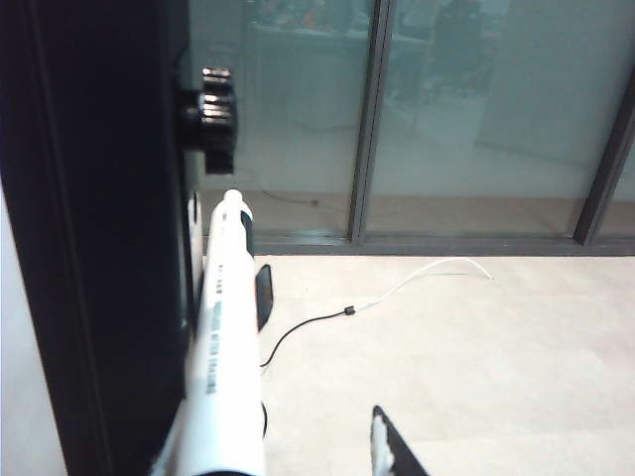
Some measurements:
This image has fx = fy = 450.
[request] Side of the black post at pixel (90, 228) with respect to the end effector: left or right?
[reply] Left.
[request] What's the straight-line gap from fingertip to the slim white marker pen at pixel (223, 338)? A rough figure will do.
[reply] About 2 cm.
